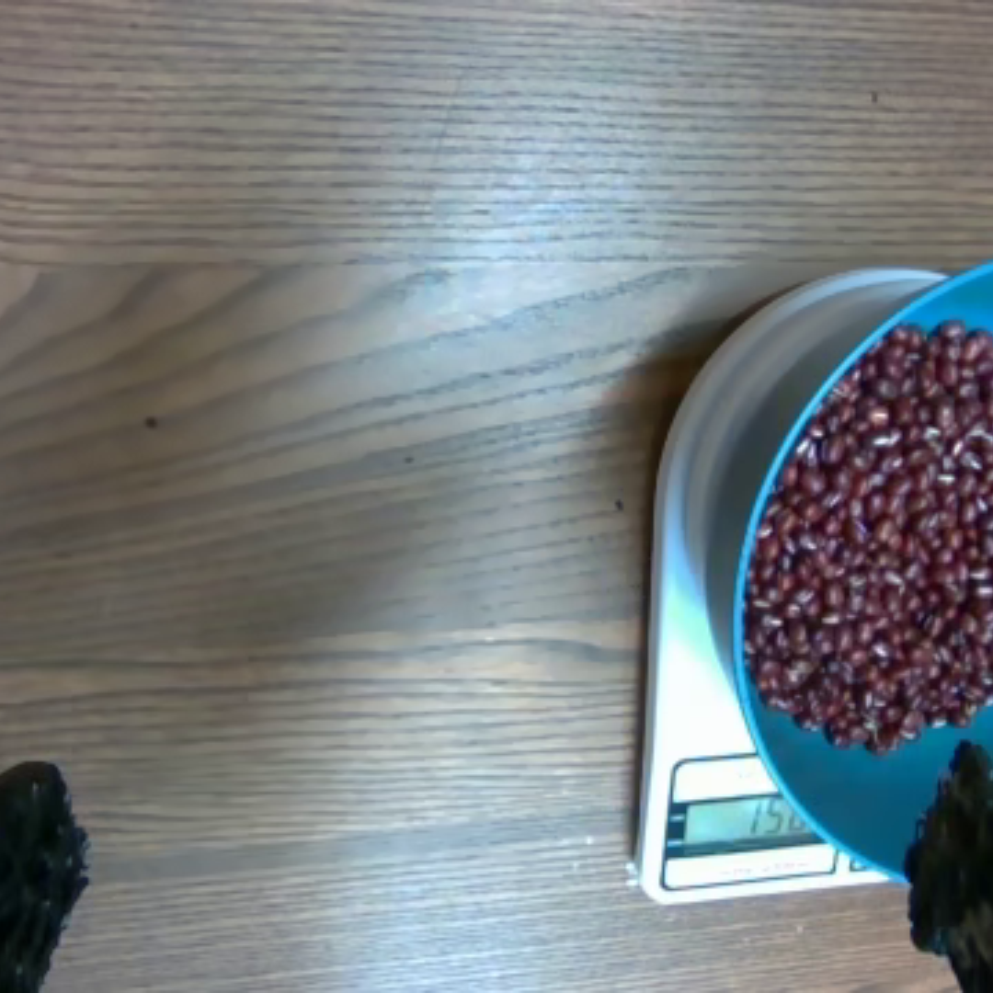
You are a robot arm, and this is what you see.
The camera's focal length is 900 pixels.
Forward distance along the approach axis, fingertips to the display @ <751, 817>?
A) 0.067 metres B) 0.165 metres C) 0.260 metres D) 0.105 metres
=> B) 0.165 metres
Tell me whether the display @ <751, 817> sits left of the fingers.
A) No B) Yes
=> A) No
